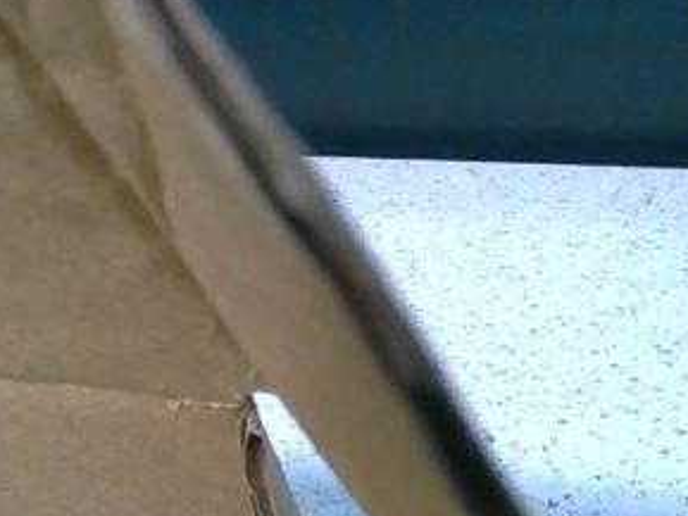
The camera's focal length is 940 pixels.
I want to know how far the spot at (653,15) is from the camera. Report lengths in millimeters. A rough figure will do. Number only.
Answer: 486
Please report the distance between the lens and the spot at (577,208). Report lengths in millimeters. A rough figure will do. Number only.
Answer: 472
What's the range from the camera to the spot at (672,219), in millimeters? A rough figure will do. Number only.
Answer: 456
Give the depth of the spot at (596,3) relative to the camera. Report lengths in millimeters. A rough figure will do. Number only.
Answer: 489
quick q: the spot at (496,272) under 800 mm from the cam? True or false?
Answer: true
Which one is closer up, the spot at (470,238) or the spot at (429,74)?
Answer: spot at (470,238)
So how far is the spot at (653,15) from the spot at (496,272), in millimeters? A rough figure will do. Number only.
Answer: 166
